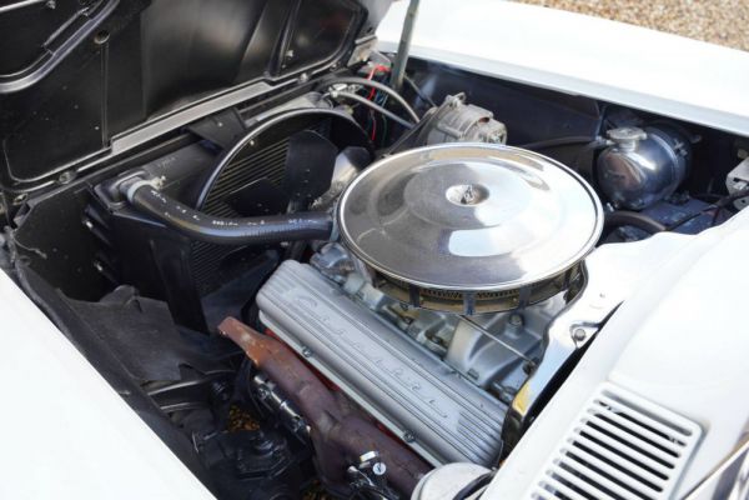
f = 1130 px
**Question:** Width of the black radiator hose at column 222, row 224 greater than 0.05 feet?
**Answer:** Yes.

**Question:** Along the viewing direction, how far away is the rust-colored metal? No need to be exact.
**Answer:** About 6 feet.

